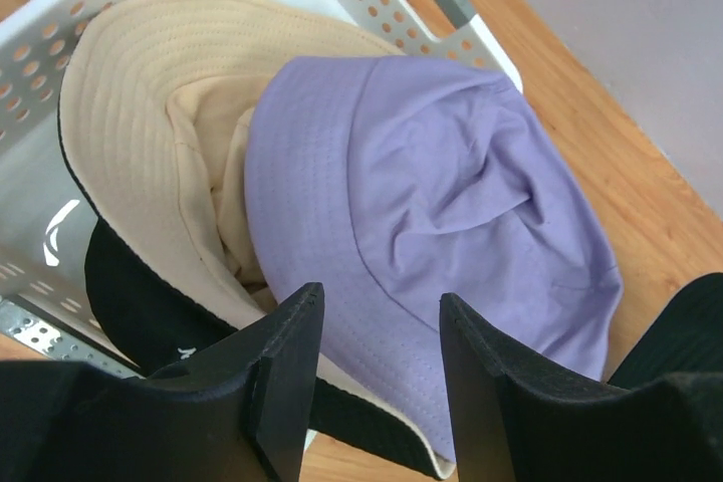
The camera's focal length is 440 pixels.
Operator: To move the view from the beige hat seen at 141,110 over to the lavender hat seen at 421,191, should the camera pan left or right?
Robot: right
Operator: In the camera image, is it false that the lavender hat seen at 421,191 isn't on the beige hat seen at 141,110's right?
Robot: yes
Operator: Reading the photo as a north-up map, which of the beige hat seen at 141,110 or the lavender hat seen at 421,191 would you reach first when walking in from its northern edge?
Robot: the beige hat
